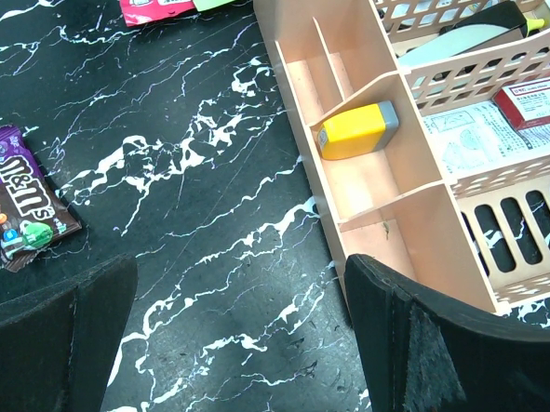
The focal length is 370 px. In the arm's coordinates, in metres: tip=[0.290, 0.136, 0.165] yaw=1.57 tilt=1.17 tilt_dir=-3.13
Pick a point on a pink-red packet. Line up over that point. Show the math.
Pink-red packet: pixel (152, 8)
Where the gripper would land: (250, 293)
Error right in the image ~ -0.092 m
Error up in the image ~ 0.262 m
Image right, in the arm's axes = (cos(yaw), sin(yaw)) = (cos(1.57), sin(1.57)) = (0.001, 1.000)
Image up, in the arm's axes = (-sin(yaw), cos(yaw)) = (-1.000, 0.001)
Move = error right * image right + error up * image up = -0.092 * (0.001, 1.000) + 0.262 * (-1.000, 0.001) = (-0.262, -0.092) m
Goal = tip + move = (0.290, 0.136) + (-0.262, -0.092) = (0.028, 0.044) m
Length of the move = sqrt((-0.262)**2 + (-0.092)**2) = 0.278 m
Lined up already (within 0.02 m)? 0.278 >= 0.02, so no
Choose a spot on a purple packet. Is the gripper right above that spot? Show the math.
Purple packet: pixel (1, 166)
Where the gripper would land: (250, 293)
Error right in the image ~ -0.203 m
Error up in the image ~ 0.101 m
Image right, in the arm's axes = (cos(yaw), sin(yaw)) = (cos(1.57), sin(1.57)) = (0.001, 1.000)
Image up, in the arm's axes = (-sin(yaw), cos(yaw)) = (-1.000, 0.001)
Move = error right * image right + error up * image up = -0.203 * (0.001, 1.000) + 0.101 * (-1.000, 0.001) = (-0.101, -0.203) m
Goal = tip + move = (0.290, 0.136) + (-0.101, -0.203) = (0.189, -0.067) m
Length of the move = sqrt((-0.101)**2 + (-0.203)**2) = 0.227 m
Lined up (within 0.02 m)? 0.227 >= 0.02, so no
